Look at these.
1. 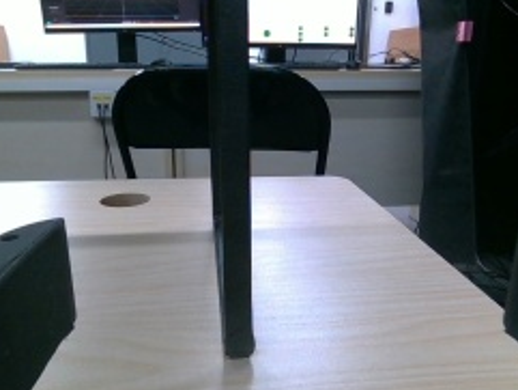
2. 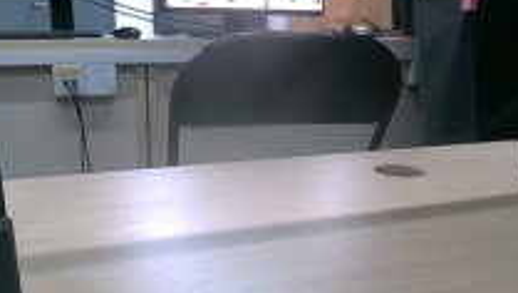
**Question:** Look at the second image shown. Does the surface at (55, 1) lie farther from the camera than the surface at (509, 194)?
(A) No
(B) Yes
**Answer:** B

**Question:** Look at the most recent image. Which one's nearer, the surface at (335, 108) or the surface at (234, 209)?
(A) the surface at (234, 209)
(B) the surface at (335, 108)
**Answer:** A

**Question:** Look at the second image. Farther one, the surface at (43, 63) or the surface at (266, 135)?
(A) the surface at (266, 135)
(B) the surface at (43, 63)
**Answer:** A

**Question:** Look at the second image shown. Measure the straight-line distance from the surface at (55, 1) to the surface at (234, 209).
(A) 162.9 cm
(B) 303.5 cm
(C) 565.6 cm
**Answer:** A

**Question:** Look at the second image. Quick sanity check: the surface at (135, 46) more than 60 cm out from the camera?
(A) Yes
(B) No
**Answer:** A

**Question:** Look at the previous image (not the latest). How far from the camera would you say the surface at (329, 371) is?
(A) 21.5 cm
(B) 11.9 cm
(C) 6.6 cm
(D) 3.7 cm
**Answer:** A

